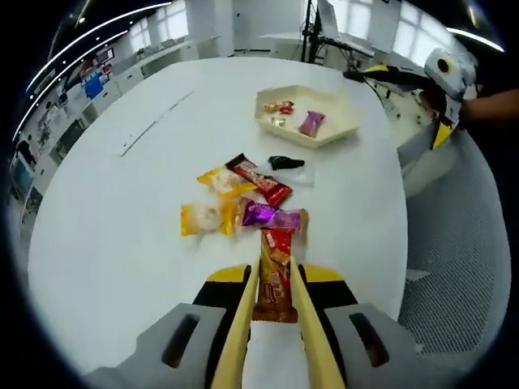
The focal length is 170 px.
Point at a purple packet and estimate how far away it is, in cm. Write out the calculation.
Location: (253, 214)
Opposite edges: (238, 212), (306, 225)
Apparent span = √((306 - 238)² + (225 - 212)²) = 69 px
Actual span ≈ 8.2 cm
Depth = focal length · actual span / apparent span = 170 · 8.2 / 69 = 20.2 cm
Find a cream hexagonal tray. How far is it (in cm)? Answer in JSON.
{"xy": [341, 121], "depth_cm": 32.0}
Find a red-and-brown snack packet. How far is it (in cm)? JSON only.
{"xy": [272, 307], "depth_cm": 10.3}
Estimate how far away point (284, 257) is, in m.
0.131
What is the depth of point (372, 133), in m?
0.322
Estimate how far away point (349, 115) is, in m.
0.304
